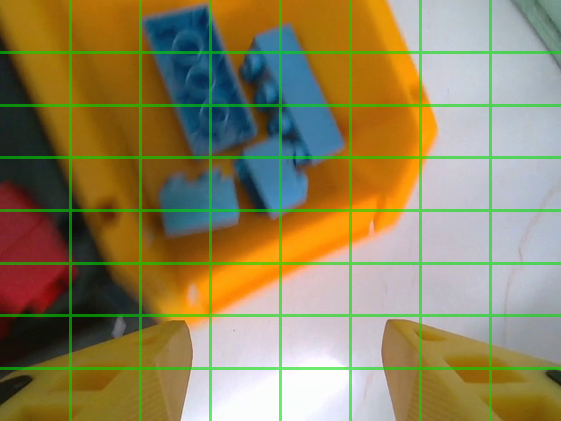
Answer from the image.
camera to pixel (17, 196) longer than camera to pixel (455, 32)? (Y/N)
N.
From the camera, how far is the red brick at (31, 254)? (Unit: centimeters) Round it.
13 cm.
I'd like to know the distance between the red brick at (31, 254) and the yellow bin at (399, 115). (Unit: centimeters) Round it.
15 cm.
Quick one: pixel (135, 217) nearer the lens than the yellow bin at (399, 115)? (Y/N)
Y.
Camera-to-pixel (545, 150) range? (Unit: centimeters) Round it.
25 cm.
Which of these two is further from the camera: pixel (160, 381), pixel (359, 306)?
Pixel (359, 306).
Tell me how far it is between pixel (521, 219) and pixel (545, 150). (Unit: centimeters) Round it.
5 cm.
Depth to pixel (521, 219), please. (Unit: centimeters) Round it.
24 cm.
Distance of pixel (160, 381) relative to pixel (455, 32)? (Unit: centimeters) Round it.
26 cm.
